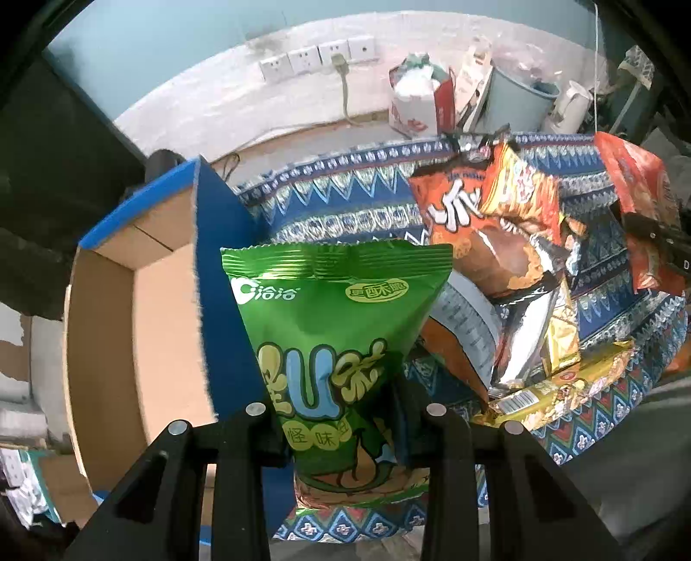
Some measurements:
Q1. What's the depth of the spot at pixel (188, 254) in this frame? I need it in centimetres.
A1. Approximately 29.1 cm.

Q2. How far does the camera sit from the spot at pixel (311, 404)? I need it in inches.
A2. The spot at pixel (311, 404) sits about 2.9 in away.

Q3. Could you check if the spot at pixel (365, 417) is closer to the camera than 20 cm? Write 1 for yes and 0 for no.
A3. 1

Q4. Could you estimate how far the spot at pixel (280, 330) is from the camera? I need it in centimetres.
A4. Depth: 7.4 cm.

